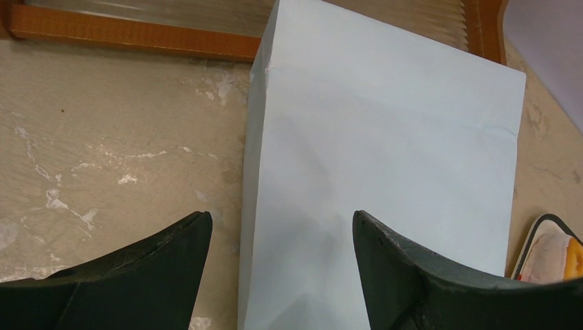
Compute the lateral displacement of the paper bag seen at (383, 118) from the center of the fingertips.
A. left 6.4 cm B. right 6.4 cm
B
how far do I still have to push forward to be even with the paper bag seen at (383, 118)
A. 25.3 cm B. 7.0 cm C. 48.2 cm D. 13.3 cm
B
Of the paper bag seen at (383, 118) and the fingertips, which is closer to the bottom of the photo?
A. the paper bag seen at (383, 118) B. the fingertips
B
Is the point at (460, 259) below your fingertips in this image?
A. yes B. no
A
